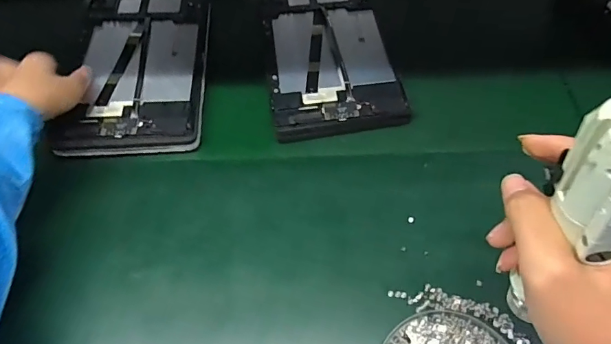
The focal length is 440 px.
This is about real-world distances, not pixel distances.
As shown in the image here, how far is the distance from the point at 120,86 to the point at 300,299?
0.311m

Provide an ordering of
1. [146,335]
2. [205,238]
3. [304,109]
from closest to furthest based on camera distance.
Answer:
1. [146,335]
2. [205,238]
3. [304,109]

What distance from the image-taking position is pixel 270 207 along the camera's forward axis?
17.02 inches

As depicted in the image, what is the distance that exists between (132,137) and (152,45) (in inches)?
5.32

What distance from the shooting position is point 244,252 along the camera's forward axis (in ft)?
1.372

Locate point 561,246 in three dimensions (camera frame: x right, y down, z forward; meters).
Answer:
(0.117, 0.034, 0.202)

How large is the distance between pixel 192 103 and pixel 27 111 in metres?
0.159

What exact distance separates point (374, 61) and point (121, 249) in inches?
13.31

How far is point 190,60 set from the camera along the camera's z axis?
1.708 feet

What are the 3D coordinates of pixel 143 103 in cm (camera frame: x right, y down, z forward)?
(-17.9, -7.6, 48.3)

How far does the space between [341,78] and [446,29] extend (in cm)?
16.2

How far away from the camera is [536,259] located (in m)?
0.204

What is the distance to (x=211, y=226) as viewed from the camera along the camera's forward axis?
0.426m

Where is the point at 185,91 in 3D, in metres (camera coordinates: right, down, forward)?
(-0.134, -0.091, 0.491)

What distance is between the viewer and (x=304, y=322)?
15.47 inches

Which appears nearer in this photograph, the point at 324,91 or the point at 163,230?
the point at 163,230

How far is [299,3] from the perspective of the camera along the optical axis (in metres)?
0.568

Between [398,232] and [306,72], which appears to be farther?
[306,72]

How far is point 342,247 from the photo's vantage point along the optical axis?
41.9 centimetres

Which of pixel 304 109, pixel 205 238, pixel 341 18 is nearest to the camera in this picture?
pixel 205 238

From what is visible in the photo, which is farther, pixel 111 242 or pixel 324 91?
pixel 324 91

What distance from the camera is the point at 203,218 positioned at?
431 millimetres

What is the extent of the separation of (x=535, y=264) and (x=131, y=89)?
1.452 feet
